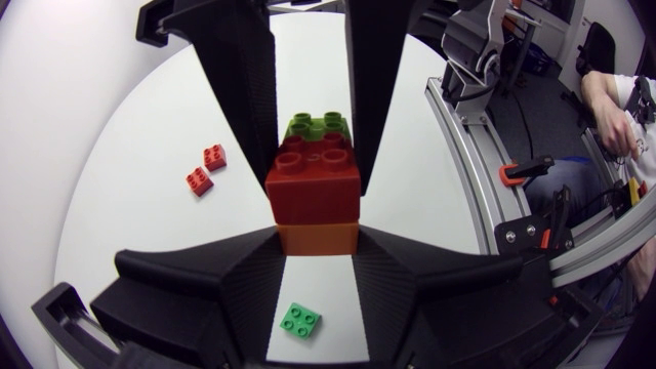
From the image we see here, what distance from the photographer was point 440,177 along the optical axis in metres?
0.291

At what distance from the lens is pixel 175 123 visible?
424 millimetres

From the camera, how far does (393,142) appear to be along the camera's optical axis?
332 millimetres

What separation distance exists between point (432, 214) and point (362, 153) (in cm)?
23.8

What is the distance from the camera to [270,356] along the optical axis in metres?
0.190

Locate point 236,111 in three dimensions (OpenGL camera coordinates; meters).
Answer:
(-0.027, 0.018, -0.072)

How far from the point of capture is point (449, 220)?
0.255m

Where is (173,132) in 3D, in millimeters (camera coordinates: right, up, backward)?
(-292, 69, -408)

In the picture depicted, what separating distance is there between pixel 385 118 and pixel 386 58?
1.9 cm

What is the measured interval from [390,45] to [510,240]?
0.258m

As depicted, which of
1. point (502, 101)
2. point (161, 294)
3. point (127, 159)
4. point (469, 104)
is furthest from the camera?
point (502, 101)

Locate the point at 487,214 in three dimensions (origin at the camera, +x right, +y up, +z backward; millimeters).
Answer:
(199, -56, -215)

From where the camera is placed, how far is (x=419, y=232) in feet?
0.833

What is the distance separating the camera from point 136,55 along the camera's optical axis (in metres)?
0.627

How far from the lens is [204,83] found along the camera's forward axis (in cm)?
49.4

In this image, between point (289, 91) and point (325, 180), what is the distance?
383mm

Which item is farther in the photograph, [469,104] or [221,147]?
[221,147]

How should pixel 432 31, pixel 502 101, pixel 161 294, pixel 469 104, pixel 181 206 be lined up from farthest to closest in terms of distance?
pixel 502 101, pixel 432 31, pixel 181 206, pixel 469 104, pixel 161 294

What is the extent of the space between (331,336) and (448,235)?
0.594 feet

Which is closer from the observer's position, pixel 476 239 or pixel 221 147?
pixel 476 239

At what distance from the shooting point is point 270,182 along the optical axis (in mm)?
77

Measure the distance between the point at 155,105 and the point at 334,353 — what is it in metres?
0.640
